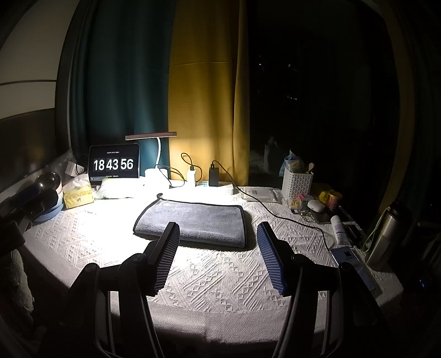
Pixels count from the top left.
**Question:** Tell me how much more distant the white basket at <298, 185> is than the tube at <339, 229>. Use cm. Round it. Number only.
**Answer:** 20

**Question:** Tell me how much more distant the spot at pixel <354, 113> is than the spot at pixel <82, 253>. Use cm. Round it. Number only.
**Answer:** 30

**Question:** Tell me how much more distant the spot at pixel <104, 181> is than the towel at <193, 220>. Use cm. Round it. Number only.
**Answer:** 11

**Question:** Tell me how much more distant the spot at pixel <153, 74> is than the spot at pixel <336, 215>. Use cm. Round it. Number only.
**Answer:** 11

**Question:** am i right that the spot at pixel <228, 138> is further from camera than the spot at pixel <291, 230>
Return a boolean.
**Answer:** true

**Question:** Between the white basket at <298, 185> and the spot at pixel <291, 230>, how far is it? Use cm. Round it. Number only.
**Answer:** 21

